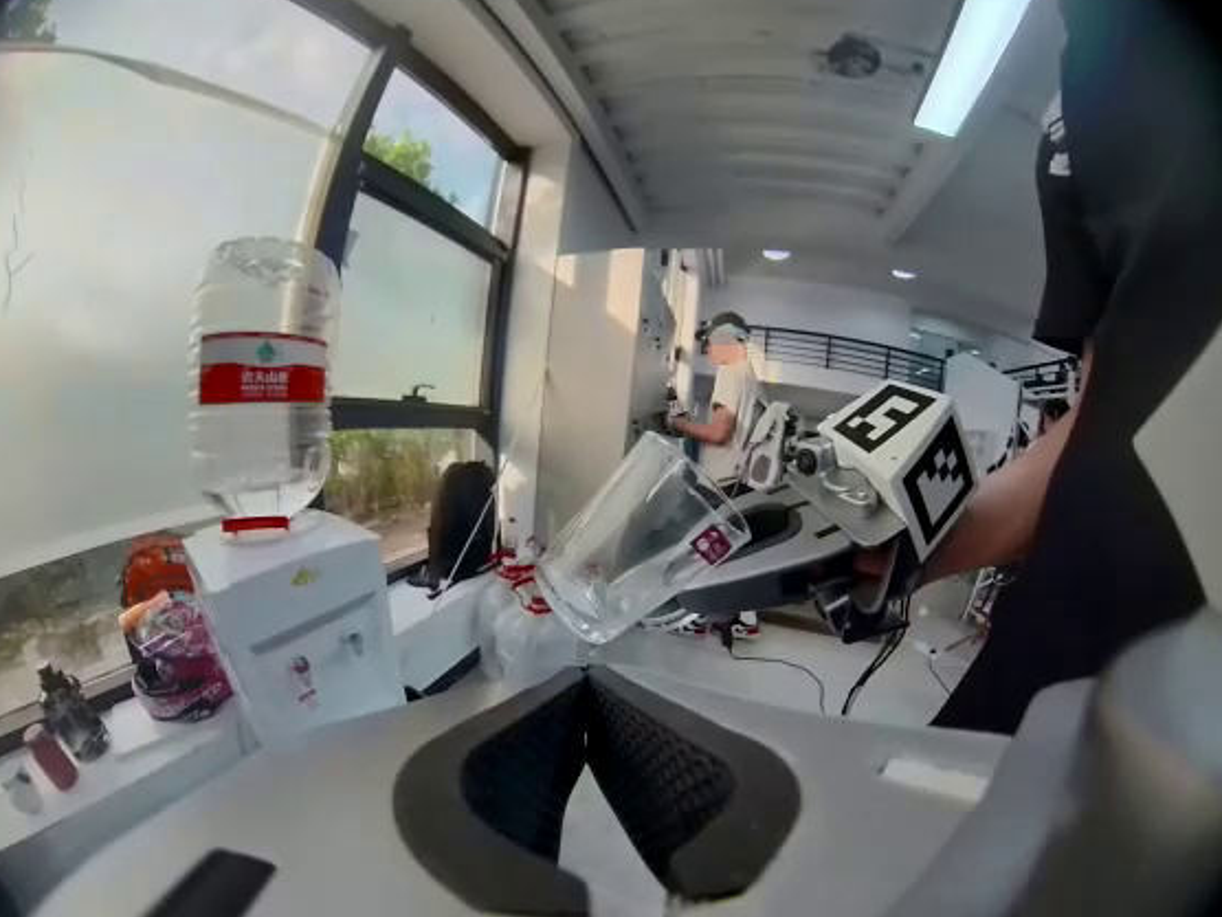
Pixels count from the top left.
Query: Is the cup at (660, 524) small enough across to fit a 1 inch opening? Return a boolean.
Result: false
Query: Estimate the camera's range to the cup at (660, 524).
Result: approximately 6.3 inches
